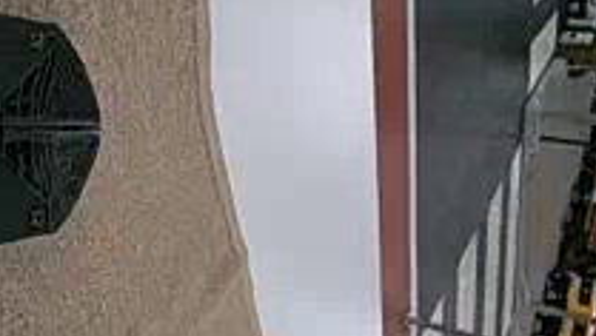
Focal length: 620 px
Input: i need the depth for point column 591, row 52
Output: 786.5 centimetres
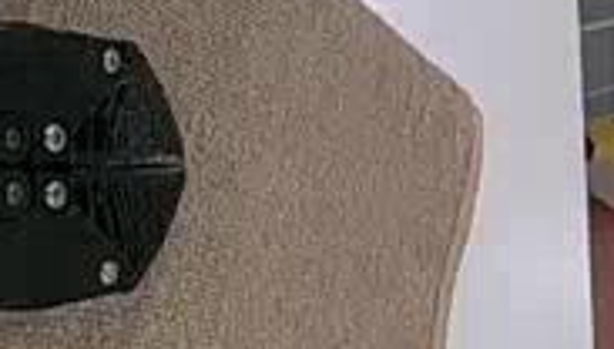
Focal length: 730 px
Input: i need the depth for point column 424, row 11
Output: 35.2 centimetres
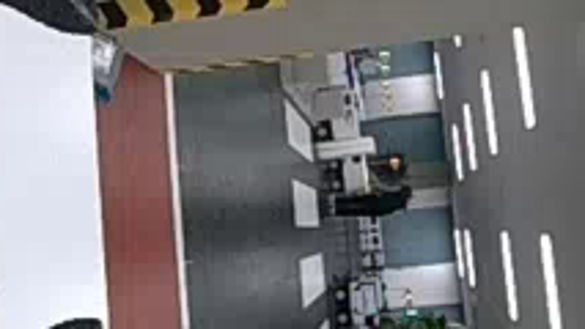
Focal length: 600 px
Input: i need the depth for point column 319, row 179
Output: 926.1 centimetres
